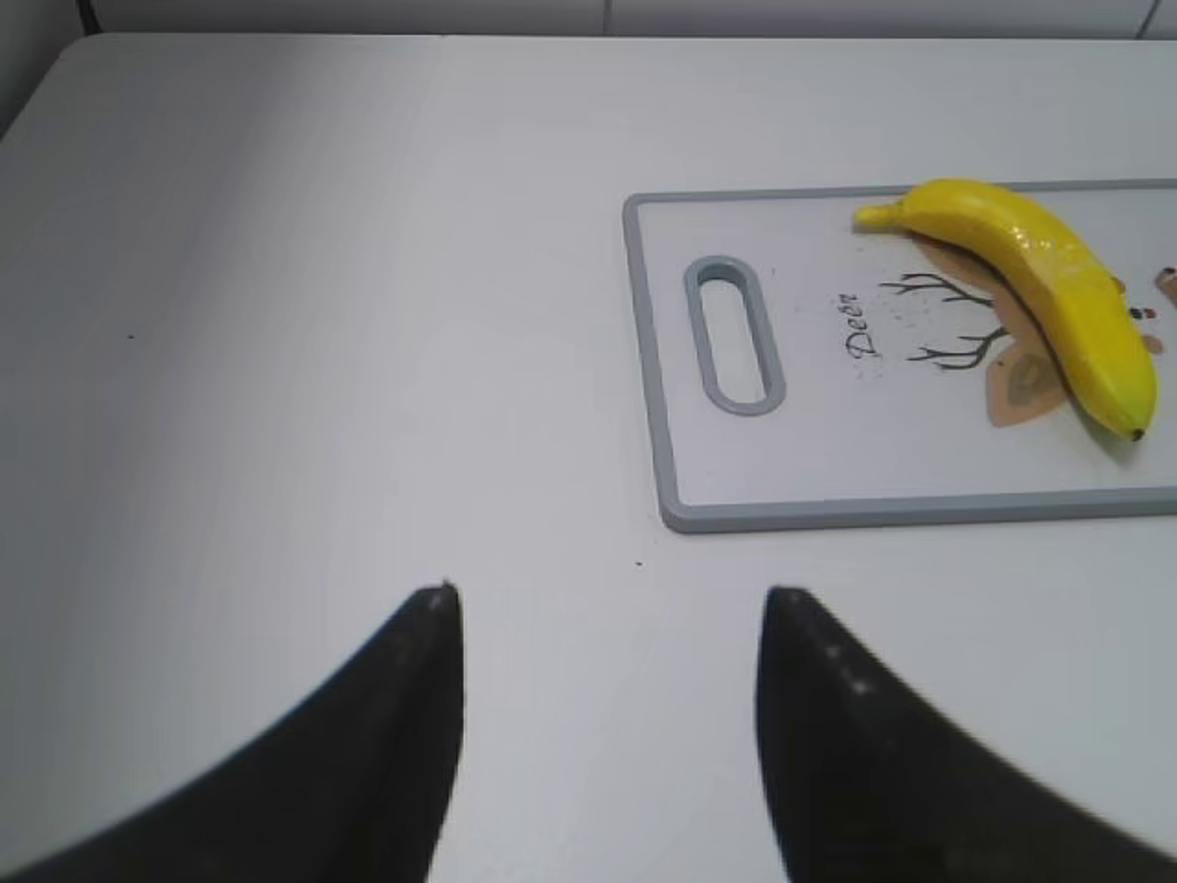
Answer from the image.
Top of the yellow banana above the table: 1.5 inches
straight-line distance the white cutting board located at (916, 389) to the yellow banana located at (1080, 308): 3.3 inches
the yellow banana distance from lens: 17.0 inches
